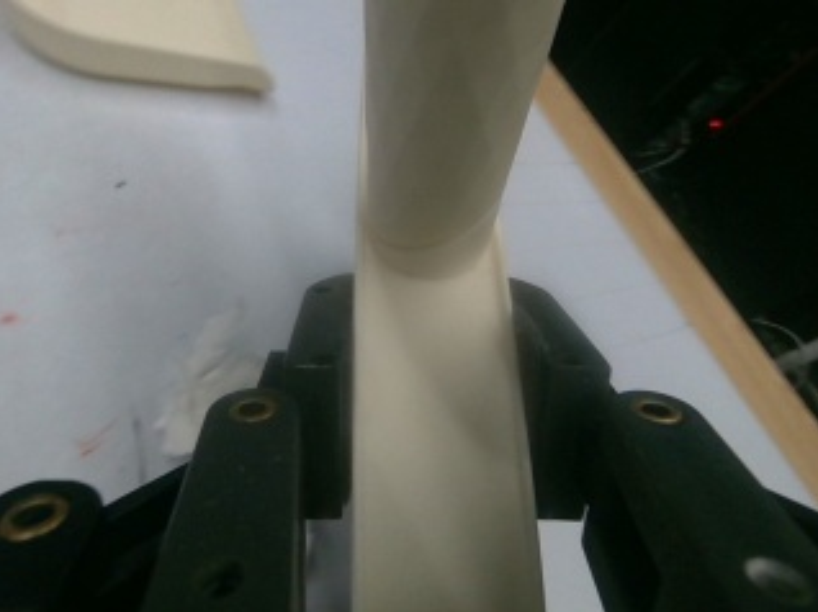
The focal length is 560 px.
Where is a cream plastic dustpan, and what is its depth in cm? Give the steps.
Location: (194, 34)
Opposite edges: (17, 29), (256, 46)
Apparent size = √((256 - 17)² + (46 - 29)²) = 240 px
True size ≈ 10.1 cm
Distance from the camera = focal length × true size / apparent size = 560 × 10.1 / 240 = 23.6 cm
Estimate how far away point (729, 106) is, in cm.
164.9
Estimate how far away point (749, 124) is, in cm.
158.3
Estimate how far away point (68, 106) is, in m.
0.205
